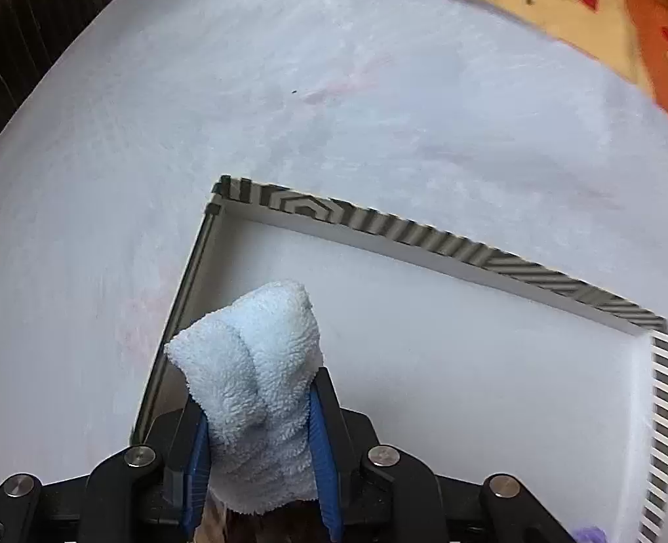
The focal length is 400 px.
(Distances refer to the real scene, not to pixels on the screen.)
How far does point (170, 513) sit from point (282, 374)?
0.144 feet

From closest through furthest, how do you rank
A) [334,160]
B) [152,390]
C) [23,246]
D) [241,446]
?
[241,446] → [152,390] → [23,246] → [334,160]

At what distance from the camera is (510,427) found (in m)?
0.20

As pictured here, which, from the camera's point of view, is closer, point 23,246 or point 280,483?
point 280,483

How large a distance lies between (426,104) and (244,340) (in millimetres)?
229

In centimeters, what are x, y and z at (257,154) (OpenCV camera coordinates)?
(-4.5, -7.1, 23.2)

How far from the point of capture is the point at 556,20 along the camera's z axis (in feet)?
0.92

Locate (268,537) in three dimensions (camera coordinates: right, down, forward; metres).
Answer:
(-0.023, 0.110, 0.140)

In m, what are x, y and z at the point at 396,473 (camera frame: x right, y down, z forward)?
(0.014, 0.039, 0.072)

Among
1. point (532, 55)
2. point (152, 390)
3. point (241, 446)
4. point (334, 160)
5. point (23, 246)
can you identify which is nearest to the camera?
point (241, 446)

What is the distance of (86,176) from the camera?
0.655 feet

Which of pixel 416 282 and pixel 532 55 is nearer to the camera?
pixel 416 282

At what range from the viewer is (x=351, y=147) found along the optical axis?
0.820 ft

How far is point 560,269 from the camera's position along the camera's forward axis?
0.26 metres

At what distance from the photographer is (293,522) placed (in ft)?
0.47

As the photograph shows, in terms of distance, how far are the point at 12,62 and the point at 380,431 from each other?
1.439 ft

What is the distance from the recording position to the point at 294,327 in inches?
3.92

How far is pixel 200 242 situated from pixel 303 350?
0.293 ft

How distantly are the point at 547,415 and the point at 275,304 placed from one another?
0.20m

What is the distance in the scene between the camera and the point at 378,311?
210mm

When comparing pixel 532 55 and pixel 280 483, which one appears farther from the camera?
pixel 532 55

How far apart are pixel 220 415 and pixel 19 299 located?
15.8cm

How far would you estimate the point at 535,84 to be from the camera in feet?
0.89
